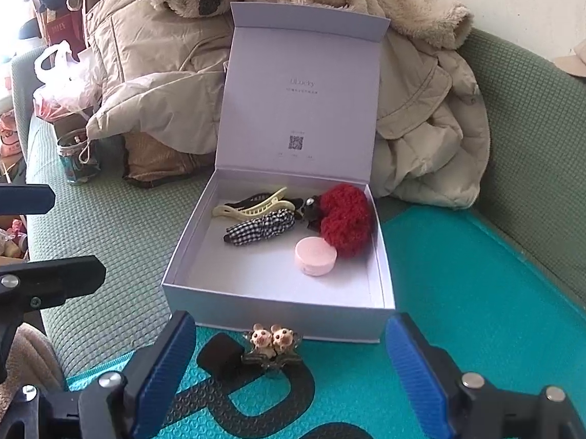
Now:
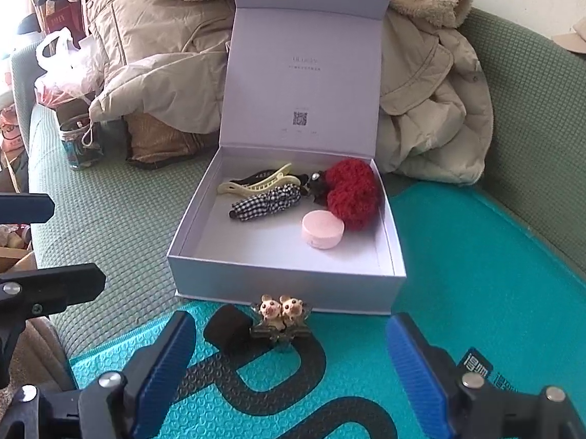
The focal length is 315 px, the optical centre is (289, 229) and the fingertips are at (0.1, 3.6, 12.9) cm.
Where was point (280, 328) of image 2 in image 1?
[271, 356]
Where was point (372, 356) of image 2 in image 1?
[360, 383]
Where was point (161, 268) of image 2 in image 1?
[155, 292]
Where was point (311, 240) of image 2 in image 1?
[304, 267]
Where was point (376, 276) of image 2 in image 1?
[365, 308]
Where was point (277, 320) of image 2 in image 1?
[268, 348]
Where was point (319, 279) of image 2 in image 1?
[310, 308]
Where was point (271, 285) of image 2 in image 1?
[263, 314]
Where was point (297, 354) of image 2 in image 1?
[287, 380]
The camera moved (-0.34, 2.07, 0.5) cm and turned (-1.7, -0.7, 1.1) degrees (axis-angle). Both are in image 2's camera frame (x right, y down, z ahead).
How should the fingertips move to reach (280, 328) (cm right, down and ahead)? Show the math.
Same point in image 1: (271, 356)
Lens distortion: too large to triangulate
Depth by eye ≈ 27.0 cm
Right of the camera ≈ -0.8 cm
Down from the camera ≈ 8.8 cm
Offset = (right, down, depth) − fingertips = (-0.8, 8.8, 27.0) − (0.1, 3.6, 12.9) = (-0.9, 5.2, 14.1) cm
Would the fingertips close on that exact spot? no
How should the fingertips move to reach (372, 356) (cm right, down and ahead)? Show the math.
Same point in image 1: (360, 383)
Lens distortion: too large to triangulate
Depth by eye ≈ 27.9 cm
Right of the camera ≈ 8.0 cm
Down from the camera ≈ 12.2 cm
Offset = (right, down, depth) − fingertips = (8.0, 12.2, 27.9) − (0.1, 3.6, 12.9) = (7.9, 8.6, 15.0) cm
Would the fingertips close on that exact spot? no
